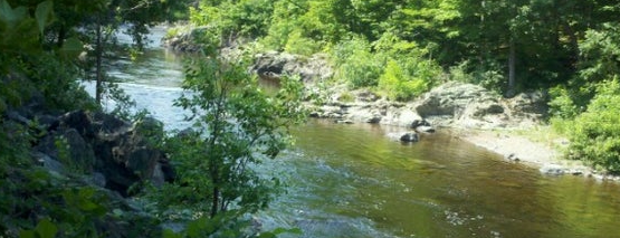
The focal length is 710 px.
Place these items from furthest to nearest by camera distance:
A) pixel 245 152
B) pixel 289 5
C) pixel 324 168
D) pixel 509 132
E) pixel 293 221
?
pixel 289 5 → pixel 509 132 → pixel 324 168 → pixel 293 221 → pixel 245 152

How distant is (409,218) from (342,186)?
252cm

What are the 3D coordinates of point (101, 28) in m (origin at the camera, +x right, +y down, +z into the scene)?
(-4.64, -2.01, 15.64)

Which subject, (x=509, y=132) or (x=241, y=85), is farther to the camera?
(x=509, y=132)

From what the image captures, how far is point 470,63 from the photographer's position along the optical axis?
1323 inches

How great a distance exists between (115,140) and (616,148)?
52.4ft

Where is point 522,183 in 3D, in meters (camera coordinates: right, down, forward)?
(5.74, 1.75, 19.13)

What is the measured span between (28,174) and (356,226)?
36.6ft

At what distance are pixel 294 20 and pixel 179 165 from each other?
120ft

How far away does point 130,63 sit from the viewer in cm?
3366

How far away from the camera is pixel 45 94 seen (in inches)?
445

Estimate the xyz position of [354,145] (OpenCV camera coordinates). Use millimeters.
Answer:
(1405, 844, 22227)

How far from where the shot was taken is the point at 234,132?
925 centimetres

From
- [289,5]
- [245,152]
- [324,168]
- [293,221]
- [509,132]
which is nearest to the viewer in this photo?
[245,152]

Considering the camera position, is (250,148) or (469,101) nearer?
(250,148)

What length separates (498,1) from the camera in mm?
30711

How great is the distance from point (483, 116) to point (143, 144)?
20157 mm

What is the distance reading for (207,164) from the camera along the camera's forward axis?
893 cm

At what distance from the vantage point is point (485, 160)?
72.7 feet

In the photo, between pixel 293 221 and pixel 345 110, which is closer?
pixel 293 221

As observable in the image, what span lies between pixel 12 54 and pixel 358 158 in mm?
18440

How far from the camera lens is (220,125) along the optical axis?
9178 mm

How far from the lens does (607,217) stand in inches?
633
